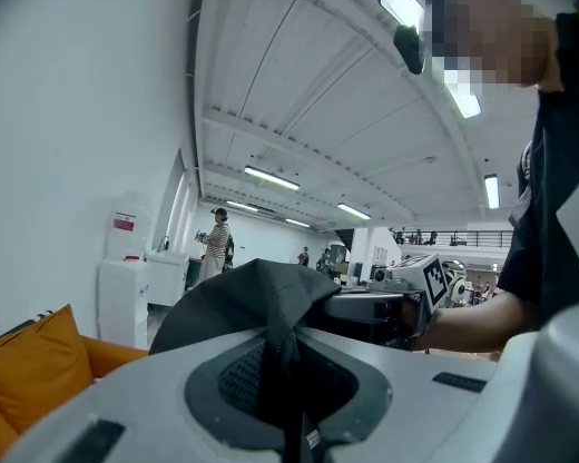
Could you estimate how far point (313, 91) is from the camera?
1.565 meters

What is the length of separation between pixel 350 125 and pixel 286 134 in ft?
3.008

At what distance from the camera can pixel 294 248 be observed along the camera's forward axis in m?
5.176

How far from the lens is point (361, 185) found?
3.184m

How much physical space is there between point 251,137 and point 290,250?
11.627 feet

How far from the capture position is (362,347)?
7.0 cm

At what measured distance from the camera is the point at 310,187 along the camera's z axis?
4.091 meters

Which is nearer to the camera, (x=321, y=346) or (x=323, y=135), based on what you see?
(x=321, y=346)

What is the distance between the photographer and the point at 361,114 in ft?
5.659

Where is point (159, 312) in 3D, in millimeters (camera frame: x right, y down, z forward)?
(-1764, 1082, 1759)

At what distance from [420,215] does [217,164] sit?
5.337m

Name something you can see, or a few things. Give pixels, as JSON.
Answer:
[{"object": "person", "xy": [217, 239]}]

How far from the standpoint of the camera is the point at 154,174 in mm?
1420

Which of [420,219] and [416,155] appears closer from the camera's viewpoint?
[416,155]

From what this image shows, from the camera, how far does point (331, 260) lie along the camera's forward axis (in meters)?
5.115

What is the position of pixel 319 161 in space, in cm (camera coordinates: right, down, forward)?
(49.5, -116.3, 270.6)

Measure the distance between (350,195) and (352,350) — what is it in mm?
4379

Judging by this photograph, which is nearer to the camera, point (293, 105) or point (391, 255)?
point (293, 105)
